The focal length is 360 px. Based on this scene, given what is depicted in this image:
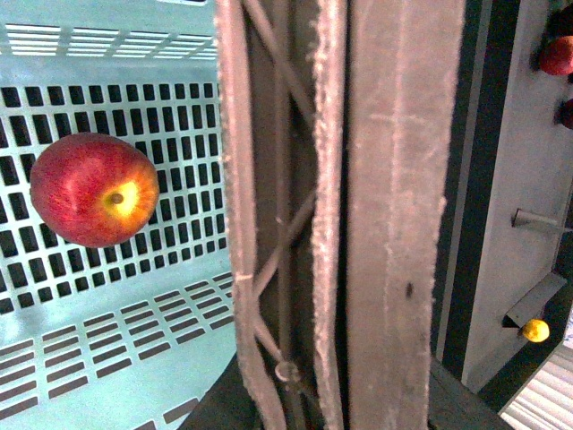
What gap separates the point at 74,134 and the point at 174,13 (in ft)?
0.382

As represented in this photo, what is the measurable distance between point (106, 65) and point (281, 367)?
0.270 m

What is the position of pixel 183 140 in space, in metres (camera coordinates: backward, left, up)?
(-0.319, 0.092, 0.070)

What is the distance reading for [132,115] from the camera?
11.37 inches

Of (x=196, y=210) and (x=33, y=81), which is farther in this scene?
(x=196, y=210)

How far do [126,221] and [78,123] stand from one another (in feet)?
0.285

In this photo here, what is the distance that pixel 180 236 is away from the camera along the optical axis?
0.342 meters

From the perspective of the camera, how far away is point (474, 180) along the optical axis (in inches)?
23.65

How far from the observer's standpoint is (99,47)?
22.7 centimetres

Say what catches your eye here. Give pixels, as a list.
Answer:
- grey-brown trussed handle (286,224)

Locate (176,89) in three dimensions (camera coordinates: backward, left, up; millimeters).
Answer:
(-298, 91, 109)

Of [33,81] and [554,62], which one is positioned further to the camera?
[554,62]

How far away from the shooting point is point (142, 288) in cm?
33.3

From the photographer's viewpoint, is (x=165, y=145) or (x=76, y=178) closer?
(x=76, y=178)

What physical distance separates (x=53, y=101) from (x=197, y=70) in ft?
0.367

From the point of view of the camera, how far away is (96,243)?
0.822ft

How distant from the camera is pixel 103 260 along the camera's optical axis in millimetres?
306

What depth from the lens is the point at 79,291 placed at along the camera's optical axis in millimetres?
302
